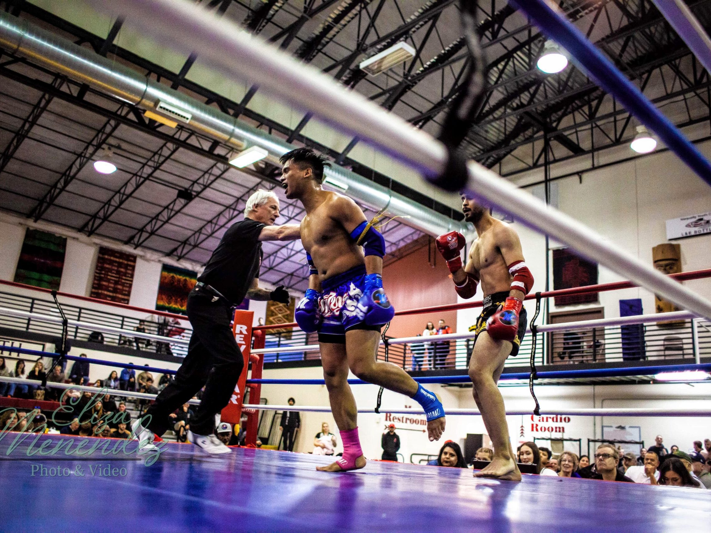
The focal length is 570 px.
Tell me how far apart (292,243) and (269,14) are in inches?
319

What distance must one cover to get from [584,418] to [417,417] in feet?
11.2

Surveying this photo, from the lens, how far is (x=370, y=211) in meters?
14.5

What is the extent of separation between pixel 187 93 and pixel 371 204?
4428 millimetres

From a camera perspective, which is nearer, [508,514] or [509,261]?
[508,514]

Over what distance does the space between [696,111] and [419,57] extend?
5.70 metres

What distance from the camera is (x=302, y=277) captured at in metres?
18.6

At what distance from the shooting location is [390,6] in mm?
9783

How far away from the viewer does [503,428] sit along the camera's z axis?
7.48 feet

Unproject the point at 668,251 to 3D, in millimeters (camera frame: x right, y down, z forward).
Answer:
(5948, -282, 10848)

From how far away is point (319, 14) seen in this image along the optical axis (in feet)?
31.5

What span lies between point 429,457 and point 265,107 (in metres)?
7.59

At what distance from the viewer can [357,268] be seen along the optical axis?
7.54ft

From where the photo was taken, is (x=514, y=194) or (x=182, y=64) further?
(x=182, y=64)

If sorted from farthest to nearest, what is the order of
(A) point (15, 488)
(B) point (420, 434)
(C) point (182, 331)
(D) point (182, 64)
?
(C) point (182, 331) → (B) point (420, 434) → (D) point (182, 64) → (A) point (15, 488)

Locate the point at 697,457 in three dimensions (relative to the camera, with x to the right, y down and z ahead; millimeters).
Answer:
(4042, 2256, 6748)

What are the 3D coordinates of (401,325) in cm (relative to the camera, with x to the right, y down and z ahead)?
(130, 166, 1630)

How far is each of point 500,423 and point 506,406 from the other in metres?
11.7

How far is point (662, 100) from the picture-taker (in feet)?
35.8

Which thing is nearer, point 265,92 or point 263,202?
point 265,92

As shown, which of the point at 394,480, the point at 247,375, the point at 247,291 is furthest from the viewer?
the point at 247,375

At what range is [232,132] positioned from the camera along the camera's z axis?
9336mm

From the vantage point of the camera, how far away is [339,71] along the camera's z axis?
9926 millimetres
